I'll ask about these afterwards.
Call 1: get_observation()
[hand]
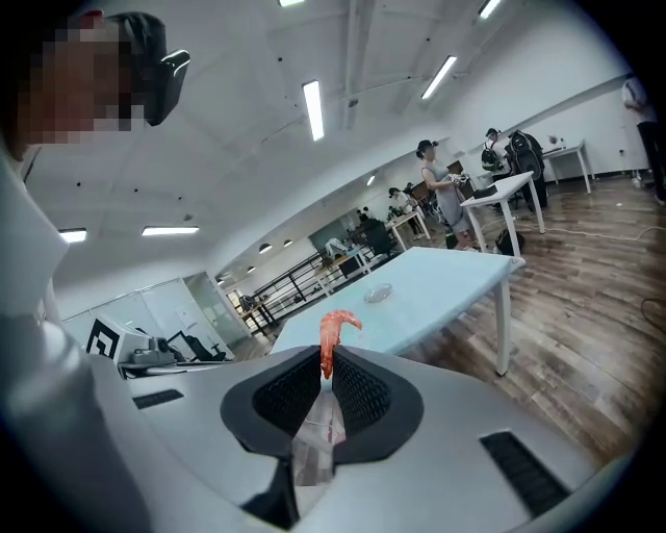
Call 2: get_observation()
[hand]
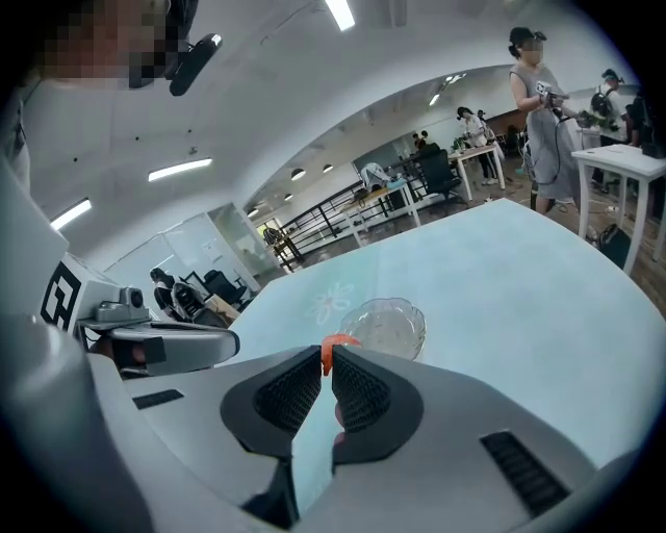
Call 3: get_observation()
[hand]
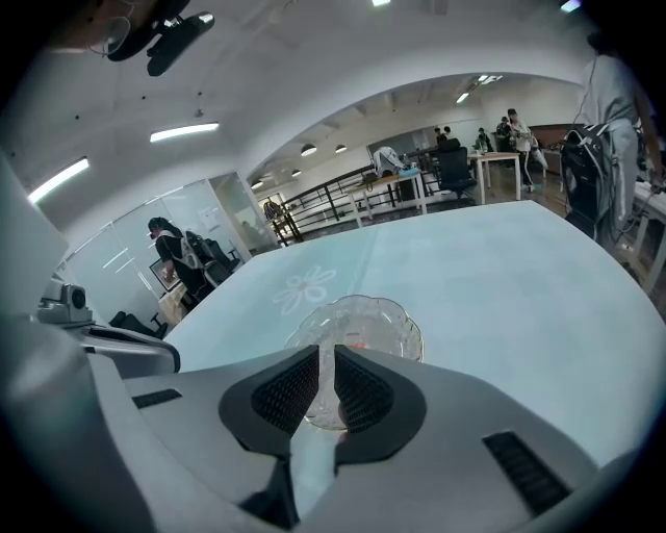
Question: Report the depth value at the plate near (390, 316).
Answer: 18 cm

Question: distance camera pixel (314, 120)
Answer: 214 cm

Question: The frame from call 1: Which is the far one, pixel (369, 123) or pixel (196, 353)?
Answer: pixel (369, 123)

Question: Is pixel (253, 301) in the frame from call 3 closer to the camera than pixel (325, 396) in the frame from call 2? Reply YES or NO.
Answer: NO

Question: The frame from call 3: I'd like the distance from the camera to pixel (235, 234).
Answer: 310 cm

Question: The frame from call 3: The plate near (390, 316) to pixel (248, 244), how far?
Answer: 406 cm

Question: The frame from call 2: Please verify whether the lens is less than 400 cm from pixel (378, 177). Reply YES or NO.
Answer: YES

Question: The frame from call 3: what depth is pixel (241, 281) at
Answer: 55 cm

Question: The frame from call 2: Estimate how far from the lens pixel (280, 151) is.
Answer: 259 cm

